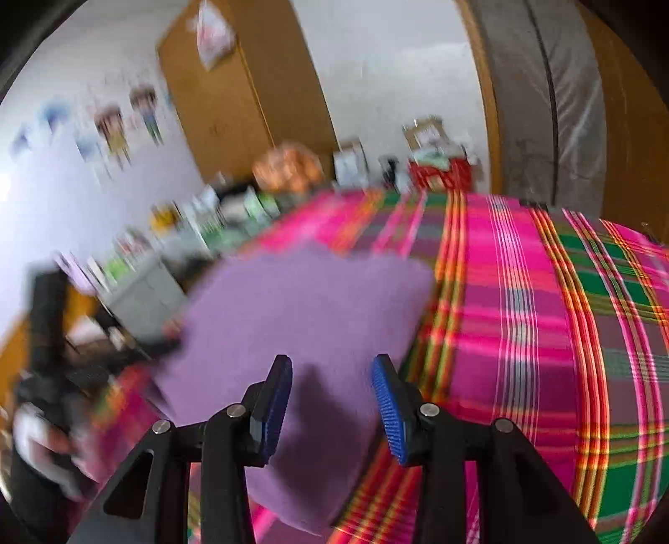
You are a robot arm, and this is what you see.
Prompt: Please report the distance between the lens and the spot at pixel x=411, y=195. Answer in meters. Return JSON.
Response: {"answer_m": 0.39}

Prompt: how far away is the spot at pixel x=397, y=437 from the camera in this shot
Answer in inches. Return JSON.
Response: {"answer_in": 3}

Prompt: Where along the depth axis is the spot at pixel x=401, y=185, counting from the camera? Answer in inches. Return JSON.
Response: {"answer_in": 53}

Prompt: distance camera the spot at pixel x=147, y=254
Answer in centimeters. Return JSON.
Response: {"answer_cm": 114}

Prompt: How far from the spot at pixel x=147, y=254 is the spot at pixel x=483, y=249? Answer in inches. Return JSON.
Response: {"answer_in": 59}

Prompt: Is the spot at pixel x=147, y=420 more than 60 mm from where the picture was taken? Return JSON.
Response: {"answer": true}

